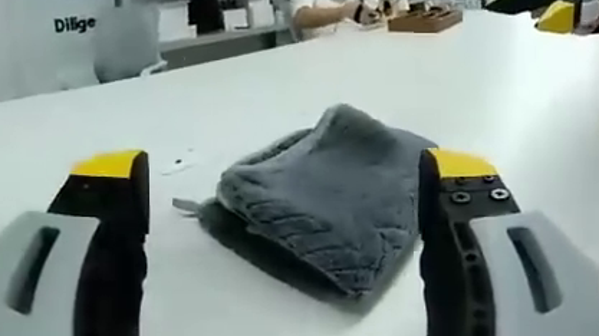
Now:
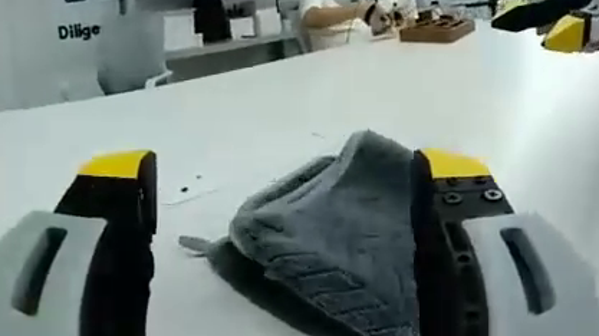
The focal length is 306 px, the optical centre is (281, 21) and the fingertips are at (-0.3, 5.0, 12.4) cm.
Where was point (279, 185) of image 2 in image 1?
[262, 152]
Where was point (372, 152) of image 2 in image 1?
[345, 121]
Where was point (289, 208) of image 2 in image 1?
[268, 168]
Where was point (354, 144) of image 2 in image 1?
[329, 115]
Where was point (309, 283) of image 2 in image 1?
[282, 226]
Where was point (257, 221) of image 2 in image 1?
[238, 175]
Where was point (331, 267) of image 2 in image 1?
[302, 212]
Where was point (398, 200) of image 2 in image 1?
[367, 160]
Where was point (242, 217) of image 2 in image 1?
[225, 173]
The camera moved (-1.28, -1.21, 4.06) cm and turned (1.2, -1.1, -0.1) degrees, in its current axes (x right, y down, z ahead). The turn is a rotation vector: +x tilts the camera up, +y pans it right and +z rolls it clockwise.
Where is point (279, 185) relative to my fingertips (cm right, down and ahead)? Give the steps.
In image 1: (262, 152)
Lens distortion: too large to triangulate
Estimated depth ≈ 27.1 cm
Right of the camera ≈ -0.2 cm
Down from the camera ≈ 16.2 cm
Offset = (right, down, depth) − fingertips = (-0.2, 16.2, 27.1) − (-0.3, 5.0, 12.4) = (0.1, 11.2, 14.7) cm
Is that point where the fingertips would close? no
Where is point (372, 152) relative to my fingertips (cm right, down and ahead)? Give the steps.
In image 1: (345, 121)
Lens distortion: too large to triangulate
Estimated depth ≈ 26.2 cm
Right of the camera ≈ 8.7 cm
Down from the camera ≈ 12.5 cm
Offset = (right, down, depth) − fingertips = (8.7, 12.5, 26.2) − (-0.3, 5.0, 12.4) = (9.0, 7.5, 13.8) cm
Is that point where the fingertips would close? no
